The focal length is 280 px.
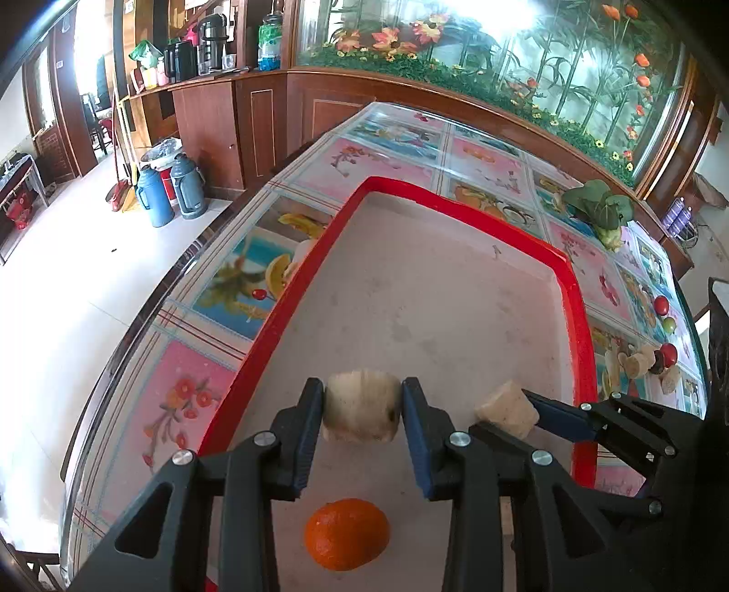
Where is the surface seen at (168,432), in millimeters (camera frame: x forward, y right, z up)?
(113, -102, -63)

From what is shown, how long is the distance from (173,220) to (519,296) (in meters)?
1.642

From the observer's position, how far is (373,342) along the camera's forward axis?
16.2 centimetres

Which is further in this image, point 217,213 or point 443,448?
point 217,213

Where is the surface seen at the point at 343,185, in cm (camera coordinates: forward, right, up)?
(24.6, -1.7, 12.2)

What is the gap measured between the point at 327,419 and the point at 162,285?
155mm

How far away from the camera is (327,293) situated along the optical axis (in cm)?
17.3

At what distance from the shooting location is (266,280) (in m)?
0.174

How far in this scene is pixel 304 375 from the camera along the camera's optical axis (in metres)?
0.144

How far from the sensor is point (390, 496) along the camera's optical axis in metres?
0.116

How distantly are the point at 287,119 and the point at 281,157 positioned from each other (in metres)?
0.219

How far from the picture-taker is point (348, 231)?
7.88 inches

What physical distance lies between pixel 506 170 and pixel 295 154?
31.4cm

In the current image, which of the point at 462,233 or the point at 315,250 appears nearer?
the point at 315,250

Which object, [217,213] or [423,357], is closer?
[423,357]

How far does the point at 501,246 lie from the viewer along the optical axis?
0.224 m

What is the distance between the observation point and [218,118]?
37.01 inches

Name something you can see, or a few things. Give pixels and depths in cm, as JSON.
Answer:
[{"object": "orange", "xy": [346, 540], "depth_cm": 7.8}, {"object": "red tray", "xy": [292, 296], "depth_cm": 14.9}]
